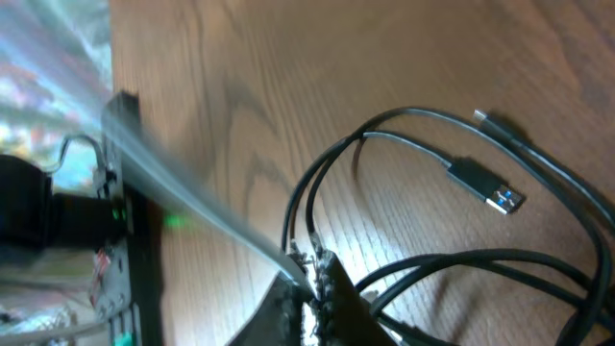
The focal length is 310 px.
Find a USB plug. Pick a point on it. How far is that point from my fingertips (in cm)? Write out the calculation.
Where the fingertips would meet: at (303, 286), depth ≈ 9.5 cm
USB plug: at (466, 172), depth ≈ 18.8 cm
Forward = object depth - fingertip depth = 18.8 - 9.5 = 9.3 cm
Right of the fingertips ≈ 9.8 cm
Down from the fingertips ≈ -3.4 cm
Straight-line distance = sqrt(forward^2 + right^2 + down^2) = sqrt(9.3^2 + 9.8^2 + (-3.4)^2) = 13.9 cm
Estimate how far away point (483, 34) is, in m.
0.203
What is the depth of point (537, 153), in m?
0.171
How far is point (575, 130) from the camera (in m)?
0.165
